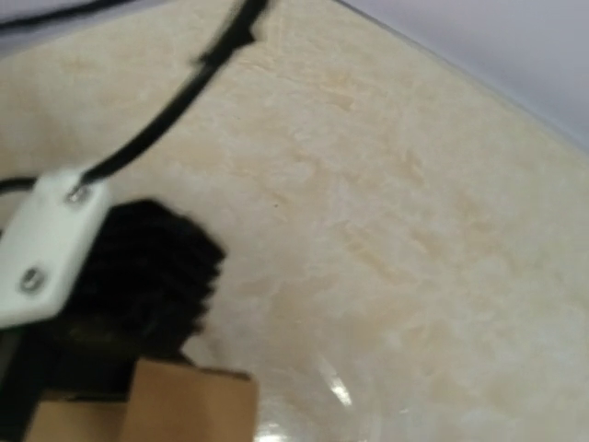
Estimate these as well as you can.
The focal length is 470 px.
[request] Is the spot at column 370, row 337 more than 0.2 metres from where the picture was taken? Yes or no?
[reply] yes
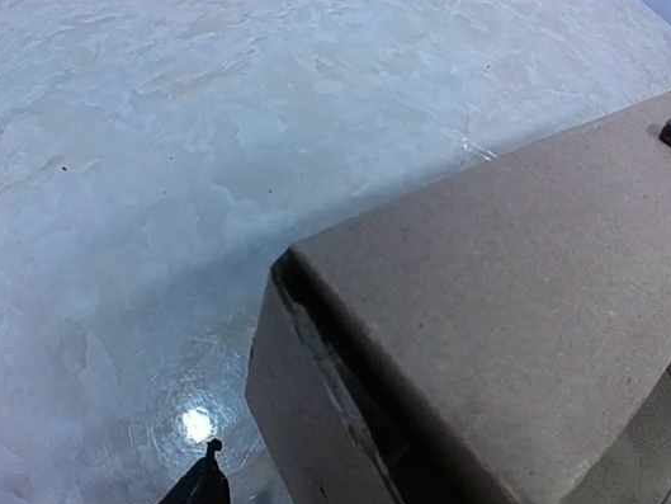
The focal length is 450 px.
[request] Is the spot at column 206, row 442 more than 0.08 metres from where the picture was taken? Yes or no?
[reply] yes
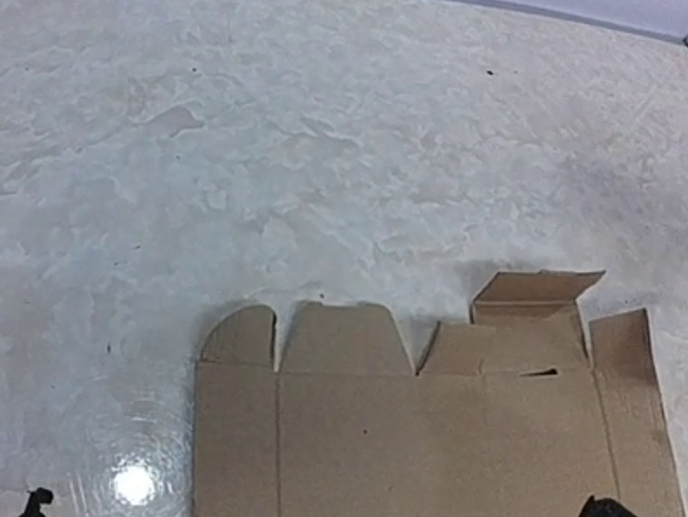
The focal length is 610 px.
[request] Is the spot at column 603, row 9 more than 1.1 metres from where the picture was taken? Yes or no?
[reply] no
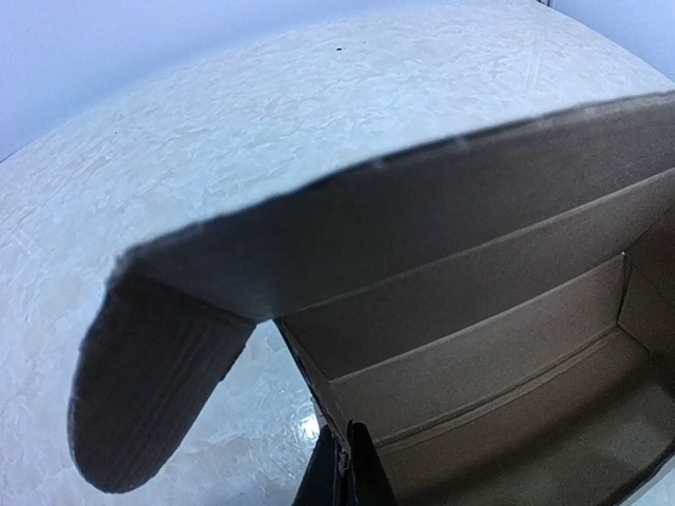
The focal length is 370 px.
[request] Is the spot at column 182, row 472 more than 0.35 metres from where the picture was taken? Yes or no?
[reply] no
